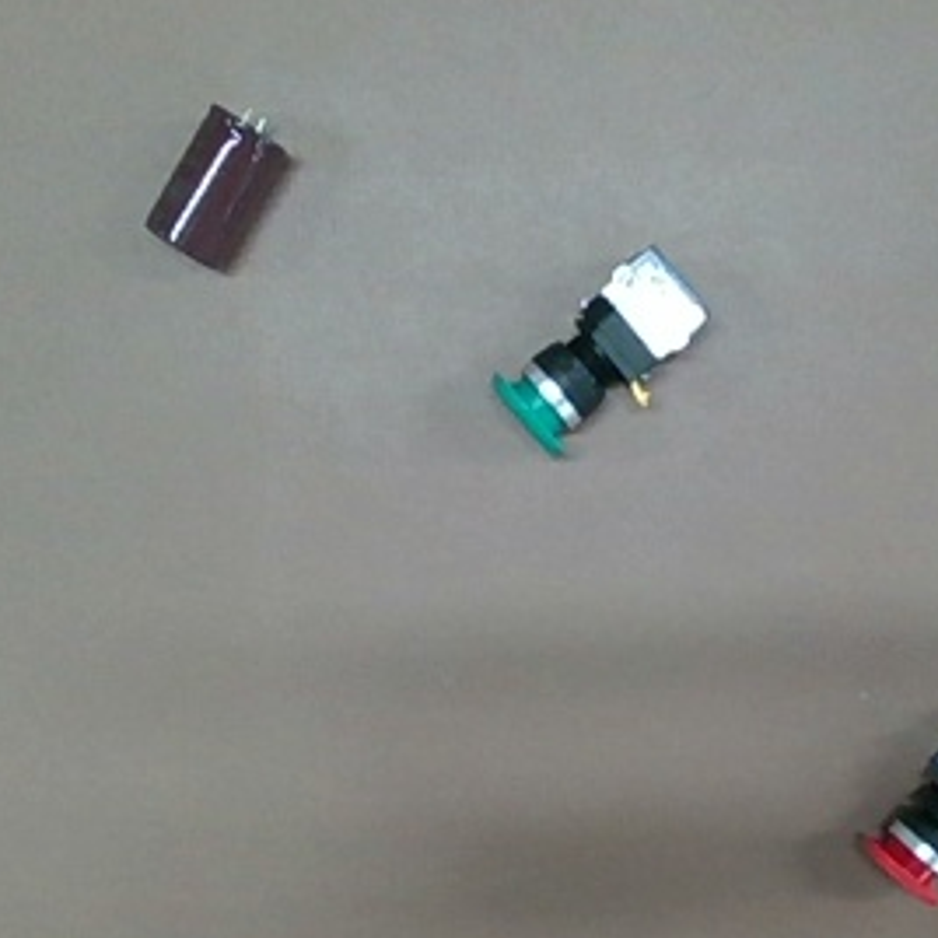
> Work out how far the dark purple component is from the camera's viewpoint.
480mm
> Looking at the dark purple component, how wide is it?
32mm
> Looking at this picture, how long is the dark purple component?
55mm
